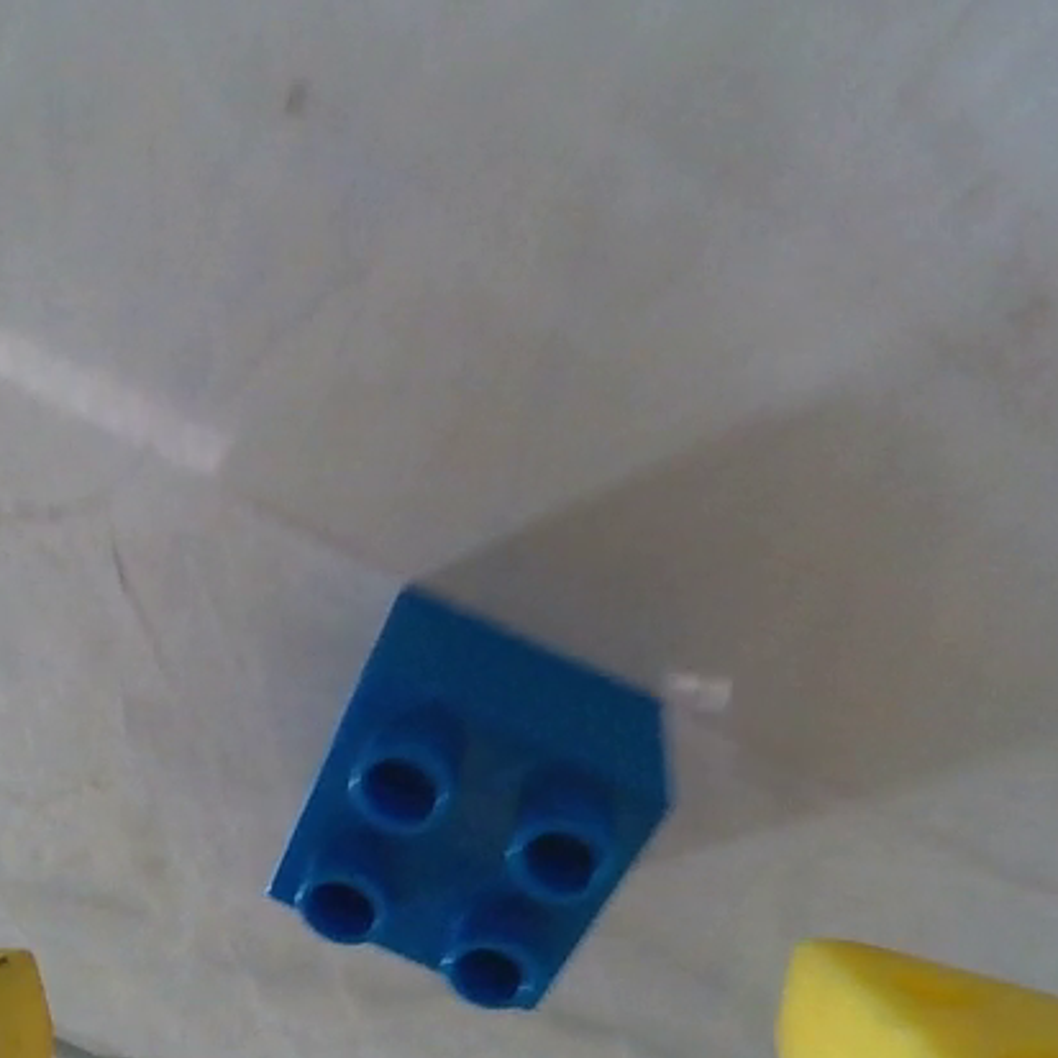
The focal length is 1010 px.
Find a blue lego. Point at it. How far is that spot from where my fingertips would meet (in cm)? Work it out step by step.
Where the fingertips would meet: pixel (408, 997), depth ≈ 9.3 cm
Blue lego: pixel (488, 795), depth ≈ 9.7 cm
Ahead = object depth − fingertip depth = 9.7 − 9.3 = 0.4 cm
Right of the fingertips ≈ 0.8 cm
Down from the fingertips ≈ -1.8 cm
Total distance = √(ahead² + right² + down²) = √(0.4² + 0.8² + (-1.8)²) = 2.0 cm
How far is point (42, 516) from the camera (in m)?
0.114
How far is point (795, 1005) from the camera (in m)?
0.090
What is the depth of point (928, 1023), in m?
0.072
